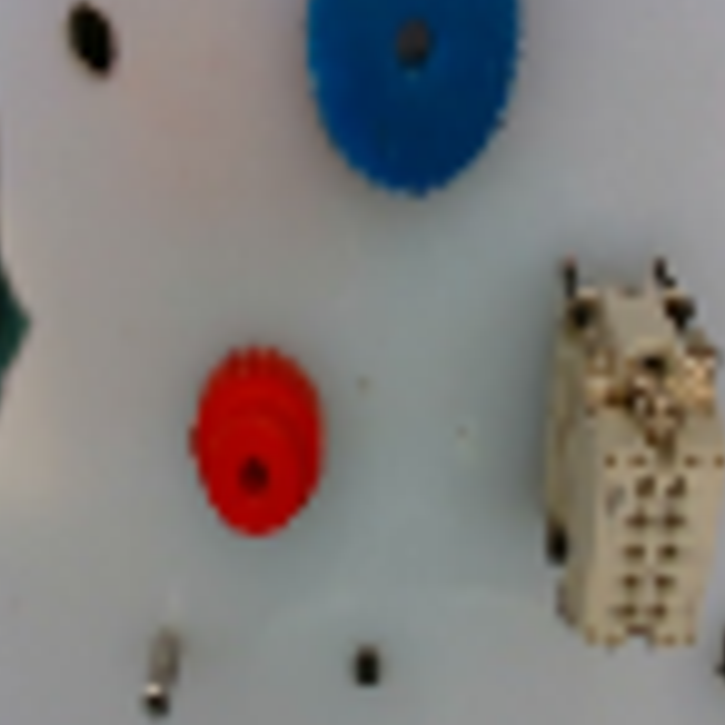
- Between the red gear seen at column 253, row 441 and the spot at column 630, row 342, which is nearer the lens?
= spot at column 630, row 342
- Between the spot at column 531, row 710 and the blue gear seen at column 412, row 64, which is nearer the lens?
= blue gear seen at column 412, row 64
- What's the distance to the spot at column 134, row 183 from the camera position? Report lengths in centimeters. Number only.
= 32.5
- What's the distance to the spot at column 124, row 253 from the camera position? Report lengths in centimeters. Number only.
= 33.4
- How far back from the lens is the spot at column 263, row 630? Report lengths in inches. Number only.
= 15.0
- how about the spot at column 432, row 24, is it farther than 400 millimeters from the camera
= No
